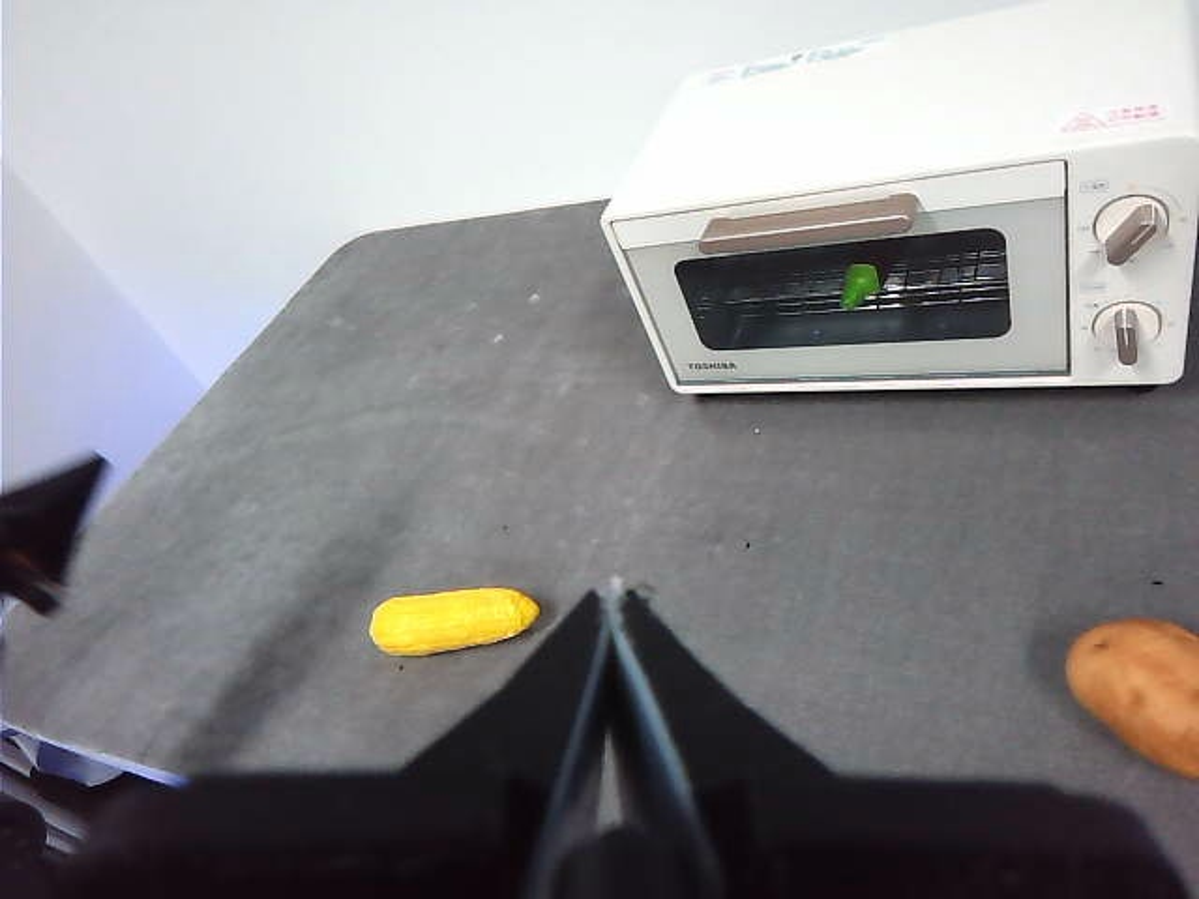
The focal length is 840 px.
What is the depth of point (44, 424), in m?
1.454
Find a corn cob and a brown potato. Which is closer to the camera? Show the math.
Corn cob: pixel (452, 620), depth ≈ 61.1 cm
Brown potato: pixel (1141, 695), depth ≈ 40.6 cm
Compare the depths: 40.6 < 61.1
Closer: brown potato
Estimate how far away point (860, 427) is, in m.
0.647
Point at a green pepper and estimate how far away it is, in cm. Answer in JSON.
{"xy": [860, 285], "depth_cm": 58.3}
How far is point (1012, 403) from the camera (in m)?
0.613
